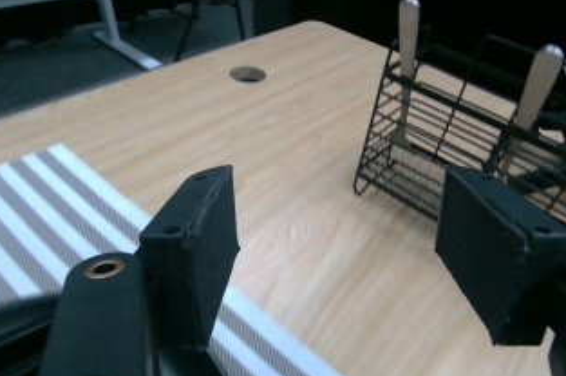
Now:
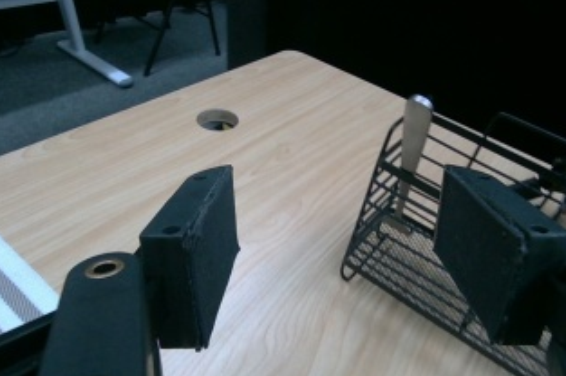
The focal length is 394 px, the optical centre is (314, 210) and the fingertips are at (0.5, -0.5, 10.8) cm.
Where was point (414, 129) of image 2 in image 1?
[407, 28]
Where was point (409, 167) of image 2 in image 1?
[408, 72]
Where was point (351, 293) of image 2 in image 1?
[363, 204]
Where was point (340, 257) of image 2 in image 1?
[353, 177]
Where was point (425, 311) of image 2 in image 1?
[432, 213]
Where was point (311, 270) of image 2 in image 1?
[328, 186]
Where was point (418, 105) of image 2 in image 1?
[409, 5]
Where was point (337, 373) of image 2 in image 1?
[348, 257]
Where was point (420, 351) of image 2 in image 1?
[420, 247]
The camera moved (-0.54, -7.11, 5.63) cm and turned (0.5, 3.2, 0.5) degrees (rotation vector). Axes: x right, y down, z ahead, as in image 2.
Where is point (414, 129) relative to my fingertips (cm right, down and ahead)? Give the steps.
In image 1: (407, 28)
Lens distortion: small
Corrected for the turn = (407, 28) rotated by (-0.5, -3.2, -0.5) degrees = (382, 33)
Shift in y = 33 - 129 = -96 px
Pixels from centre = 33 - 210 = -177 px
Depth = (focal length · move down - pixels from centre · move ahead) / shift = (394 · (-7.11) - (-177) · 5.63) / (-96) = (-2801.34 - (-996.51)) / (-96) = -1804.83 / (-96) = 18.8 cm
Right of the camera = (x - centre x) · depth / focal length = (414 - 314) · 18.8 / 394 = 4.8 cm
Down from the camera = (y - centre y) · depth / focal length = (129 - 210) · 18.8 / 394 = -3.9 cm
From the fingertips = (right, down, depth) - fingertips = (4.8, -3.9, 18.8) - (0.5, -0.5, 10.8) = (4.3, -3.4, 8.0) cm
Between the fingers? no
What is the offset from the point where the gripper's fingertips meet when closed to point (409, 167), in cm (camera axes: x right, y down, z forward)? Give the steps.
In image 1: (408, 72)
Lens distortion: small
Corrected for the turn = (408, 72) rotated by (-0.5, -3.2, -0.5) degrees = (384, 77)
Shift in y = 77 - 167 = -90 px
Pixels from centre = 77 - 210 = -133 px
Depth = (focal length · move down - pixels from centre · move ahead) / shift = (394 · (-7.11) - (-133) · 5.63) / (-90) = (-2801.34 - (-748.79)) / (-90) = -2052.55 / (-90) = 22.8 cm
Right of the camera = (x - centre x) · depth / focal length = (409 - 314) · 22.8 / 394 = 5.5 cm
Down from the camera = (y - centre y) · depth / focal length = (167 - 210) · 22.8 / 394 = -2.5 cm
From the fingertips = (right, down, depth) - fingertips = (5.5, -2.5, 22.8) - (0.5, -0.5, 10.8) = (5.0, -2.0, 12.0) cm
Between the fingers? no
